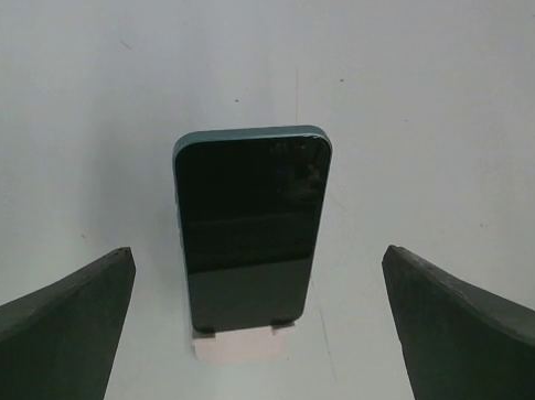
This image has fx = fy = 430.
If the jaws kept going straight ahead, would they pass within 2 inches of the phone near <250, 184>? True or false?
Answer:
true
Is the small white stand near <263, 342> inside 15 inches of the manipulator's finger tips? True or false?
Answer:
true
